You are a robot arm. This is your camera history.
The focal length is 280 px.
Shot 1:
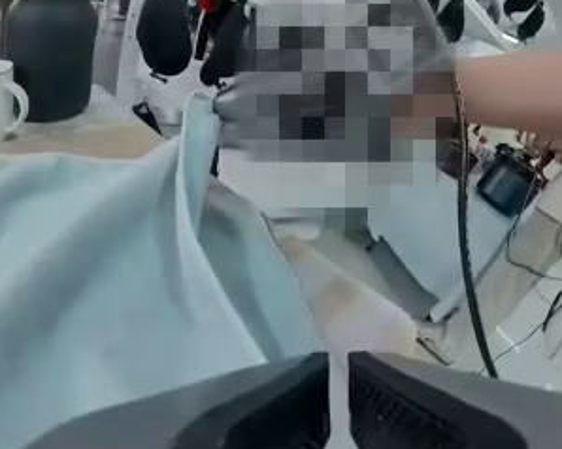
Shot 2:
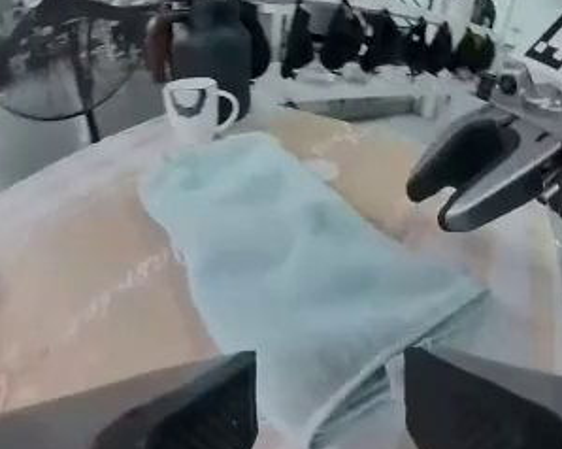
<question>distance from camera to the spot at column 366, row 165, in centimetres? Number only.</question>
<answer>39.1</answer>
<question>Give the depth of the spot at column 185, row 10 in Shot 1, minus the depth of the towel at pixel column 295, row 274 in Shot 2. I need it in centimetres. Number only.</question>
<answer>42.1</answer>
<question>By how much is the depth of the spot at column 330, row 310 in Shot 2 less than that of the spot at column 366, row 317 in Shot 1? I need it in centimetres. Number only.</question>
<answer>8.4</answer>
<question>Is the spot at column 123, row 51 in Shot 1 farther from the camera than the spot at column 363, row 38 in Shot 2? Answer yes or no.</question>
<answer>no</answer>
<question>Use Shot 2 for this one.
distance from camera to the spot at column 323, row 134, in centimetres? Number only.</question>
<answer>47.4</answer>
